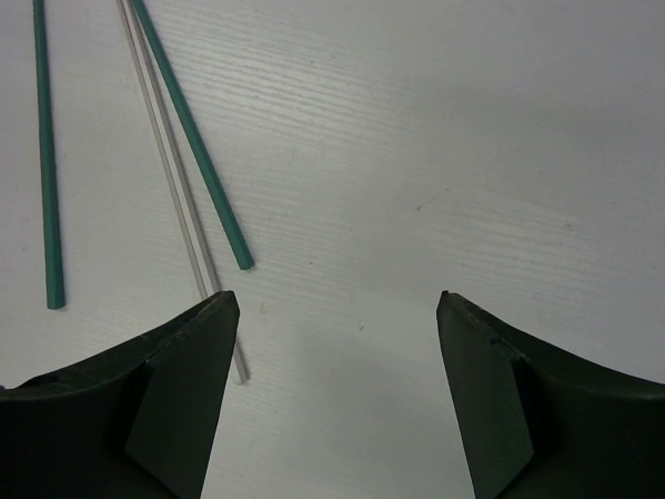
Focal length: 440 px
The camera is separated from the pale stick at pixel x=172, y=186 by 238 millimeters.
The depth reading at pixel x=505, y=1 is 214 millimeters.
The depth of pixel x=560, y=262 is 217 millimeters.
